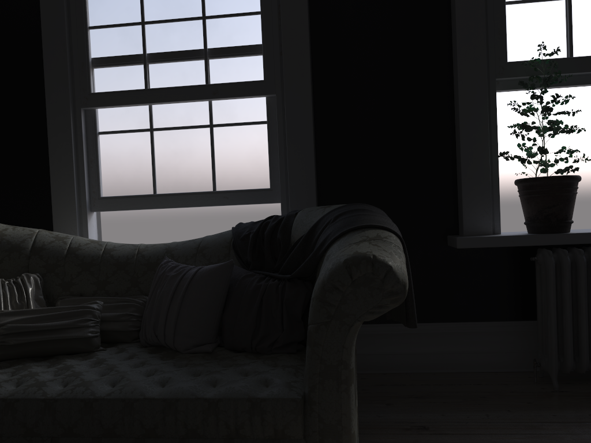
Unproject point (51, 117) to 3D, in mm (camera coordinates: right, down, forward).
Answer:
(-1689, -787, 3537)

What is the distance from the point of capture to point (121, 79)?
353 cm

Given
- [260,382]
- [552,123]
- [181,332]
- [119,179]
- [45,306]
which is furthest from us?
[119,179]

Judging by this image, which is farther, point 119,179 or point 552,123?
point 119,179

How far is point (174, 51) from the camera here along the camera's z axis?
11.4 feet

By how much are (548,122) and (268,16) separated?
189 centimetres

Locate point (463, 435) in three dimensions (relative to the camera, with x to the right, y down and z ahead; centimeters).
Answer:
(81, 98, 246)

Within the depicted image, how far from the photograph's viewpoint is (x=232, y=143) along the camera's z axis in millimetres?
3520

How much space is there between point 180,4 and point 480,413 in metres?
3.15

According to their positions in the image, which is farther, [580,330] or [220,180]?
[220,180]

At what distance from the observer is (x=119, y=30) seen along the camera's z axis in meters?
3.52

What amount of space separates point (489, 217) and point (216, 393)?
7.01 feet

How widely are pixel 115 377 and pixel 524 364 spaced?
2571mm

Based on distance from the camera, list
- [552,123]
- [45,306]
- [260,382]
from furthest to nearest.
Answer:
[552,123] > [45,306] > [260,382]

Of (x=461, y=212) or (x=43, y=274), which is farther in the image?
(x=461, y=212)

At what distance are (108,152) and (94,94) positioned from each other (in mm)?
399

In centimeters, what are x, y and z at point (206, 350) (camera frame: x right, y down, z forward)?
(-42, 56, 242)

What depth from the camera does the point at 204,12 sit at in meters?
3.45

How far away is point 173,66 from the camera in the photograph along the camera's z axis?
11.5 feet

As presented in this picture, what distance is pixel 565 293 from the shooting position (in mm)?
2990

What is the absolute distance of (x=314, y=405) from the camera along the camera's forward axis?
1.86 metres

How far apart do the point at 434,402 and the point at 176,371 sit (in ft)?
5.00

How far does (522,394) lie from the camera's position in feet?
9.71
